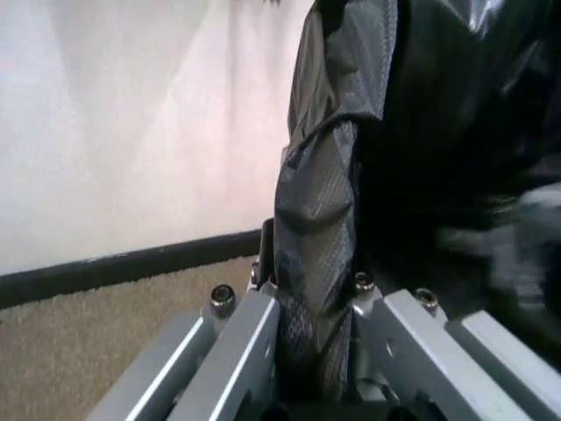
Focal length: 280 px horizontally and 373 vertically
Nearer to camera: the surface at column 169, row 295, or the surface at column 145, row 203?
Answer:
the surface at column 145, row 203
Estimate the distance that separates the surface at column 152, row 30 and the surface at column 91, row 87. A rough figure will do.
Answer:
around 8 cm
Distance of the surface at column 152, row 30 from the lens? A rough figure will do.
Answer:
around 30 cm
Of the surface at column 91, row 87 and the surface at column 130, row 226, which sits deeper in the scene?
Answer:
the surface at column 130, row 226
Range to the surface at column 57, row 138? A rough figure will do.
Answer:
around 32 cm
Depth reading at the surface at column 159, row 138? A rough figure will do.
Answer:
around 38 cm
Could you tell me how far apart the surface at column 145, row 203 and the surface at column 57, row 138 really are? A rough figure will do.
Answer:
around 13 cm
